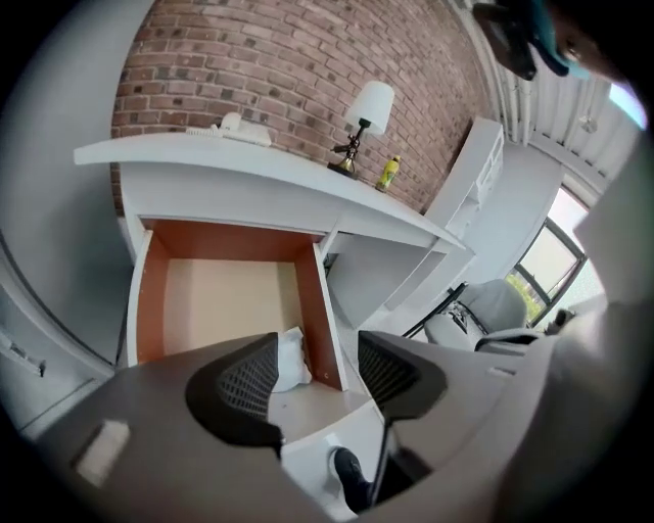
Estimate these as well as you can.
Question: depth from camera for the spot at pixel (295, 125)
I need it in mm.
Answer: The camera is 531 mm from the spot at pixel (295, 125).

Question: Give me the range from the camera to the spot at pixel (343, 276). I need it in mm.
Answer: 1034 mm or so.

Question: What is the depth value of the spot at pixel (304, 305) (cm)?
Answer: Somewhere near 31.3 cm.

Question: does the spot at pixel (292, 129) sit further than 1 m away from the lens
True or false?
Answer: false

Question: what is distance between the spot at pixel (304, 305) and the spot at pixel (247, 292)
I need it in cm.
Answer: ~11.8 cm

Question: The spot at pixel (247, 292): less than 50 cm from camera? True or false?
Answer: true

